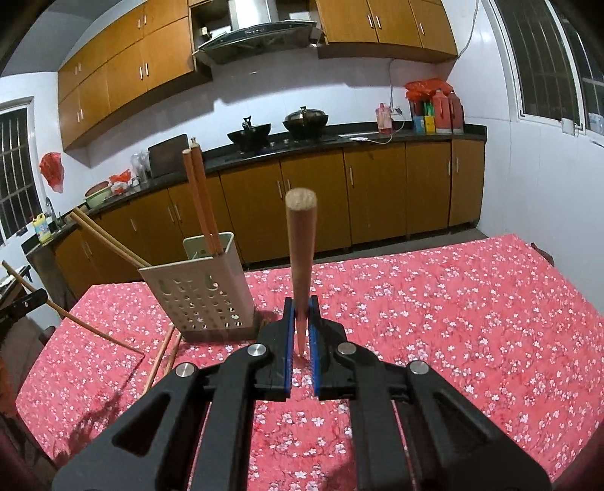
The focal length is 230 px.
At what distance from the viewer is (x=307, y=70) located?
1.463 meters

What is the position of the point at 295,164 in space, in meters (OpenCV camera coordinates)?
(-0.032, -0.463, 1.288)

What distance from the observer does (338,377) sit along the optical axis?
6.8 centimetres

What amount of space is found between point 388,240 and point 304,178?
30.98 inches

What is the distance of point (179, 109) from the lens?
1525mm

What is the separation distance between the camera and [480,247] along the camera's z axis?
395mm

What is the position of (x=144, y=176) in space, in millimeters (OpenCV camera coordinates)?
(-1392, -614, 1665)

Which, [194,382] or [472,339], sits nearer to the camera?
[194,382]

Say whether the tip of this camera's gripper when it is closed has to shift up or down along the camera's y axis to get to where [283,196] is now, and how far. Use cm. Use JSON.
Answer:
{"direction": "up", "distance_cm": 33.1}

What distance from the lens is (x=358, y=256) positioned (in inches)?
60.96

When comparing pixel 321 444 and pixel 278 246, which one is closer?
pixel 321 444

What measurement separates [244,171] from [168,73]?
0.989 meters

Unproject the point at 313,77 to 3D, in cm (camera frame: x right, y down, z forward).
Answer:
(9.6, -132.5, 149.0)

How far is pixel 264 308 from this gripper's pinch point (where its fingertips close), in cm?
24.6

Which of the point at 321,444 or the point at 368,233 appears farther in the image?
the point at 368,233

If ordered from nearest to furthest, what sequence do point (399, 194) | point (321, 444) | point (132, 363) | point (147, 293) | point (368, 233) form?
point (321, 444)
point (132, 363)
point (147, 293)
point (399, 194)
point (368, 233)

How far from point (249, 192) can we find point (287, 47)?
4.008 feet

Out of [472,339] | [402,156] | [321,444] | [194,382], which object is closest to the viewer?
[194,382]

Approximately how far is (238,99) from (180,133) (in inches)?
22.55

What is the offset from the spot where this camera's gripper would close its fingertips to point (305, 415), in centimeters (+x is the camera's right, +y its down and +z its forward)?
(0.3, 14.1, 6.7)

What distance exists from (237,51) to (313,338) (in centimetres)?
186.1

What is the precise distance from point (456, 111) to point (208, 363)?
2.063 metres

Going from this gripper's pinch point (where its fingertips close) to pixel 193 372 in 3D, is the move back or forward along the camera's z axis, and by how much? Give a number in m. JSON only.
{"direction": "back", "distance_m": 0.066}

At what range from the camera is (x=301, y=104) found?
1.594 m

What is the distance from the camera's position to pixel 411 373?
63 mm

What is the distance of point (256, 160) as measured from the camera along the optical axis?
4.147 ft

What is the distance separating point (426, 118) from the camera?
4.750 feet
